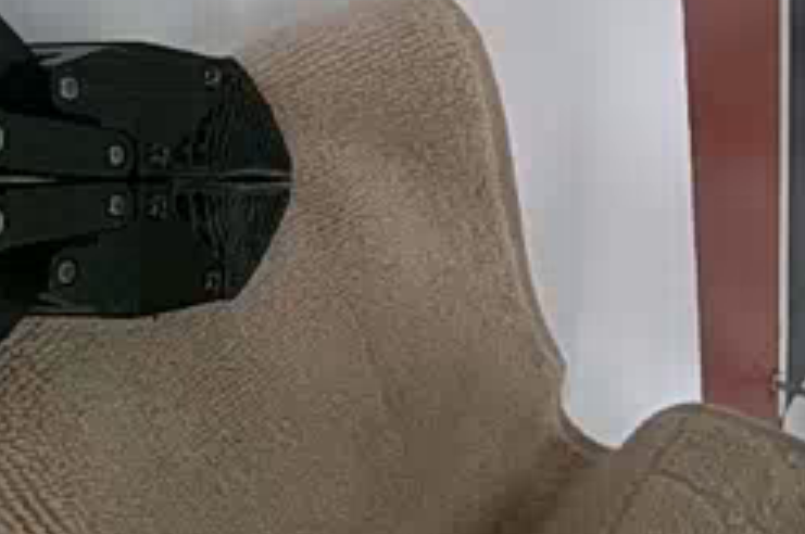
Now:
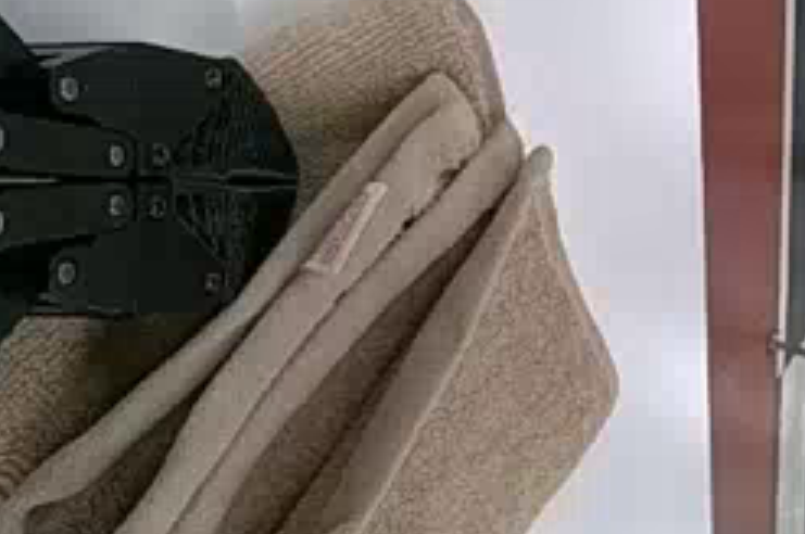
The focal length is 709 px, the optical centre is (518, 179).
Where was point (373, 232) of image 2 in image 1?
moved
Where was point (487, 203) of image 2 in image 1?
moved
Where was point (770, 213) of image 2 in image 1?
[769, 251]
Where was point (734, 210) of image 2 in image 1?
[732, 248]
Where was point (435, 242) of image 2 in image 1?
moved
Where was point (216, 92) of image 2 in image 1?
on the gripper
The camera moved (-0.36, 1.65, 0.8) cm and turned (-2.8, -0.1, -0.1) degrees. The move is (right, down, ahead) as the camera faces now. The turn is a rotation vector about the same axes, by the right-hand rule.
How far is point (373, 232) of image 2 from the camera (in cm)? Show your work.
Match in image 1: it moved, so can't triangulate
Estimated depth: about 21.6 cm
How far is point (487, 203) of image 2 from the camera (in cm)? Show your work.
Match in image 1: it moved, so can't triangulate
Estimated depth: about 25.4 cm
